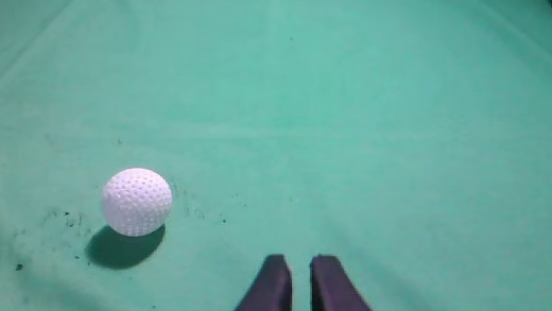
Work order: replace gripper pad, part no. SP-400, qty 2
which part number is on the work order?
SP-400

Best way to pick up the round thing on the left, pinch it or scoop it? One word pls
Pinch

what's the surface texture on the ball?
Small dimples all over

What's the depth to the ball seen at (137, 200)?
I'd estimate 29.5 cm.

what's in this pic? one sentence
A pale dimpled ball sits on a green surface with dark specks around it, and two dark gripper tips show at the bottom edge.

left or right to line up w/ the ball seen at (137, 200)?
My answer: left.

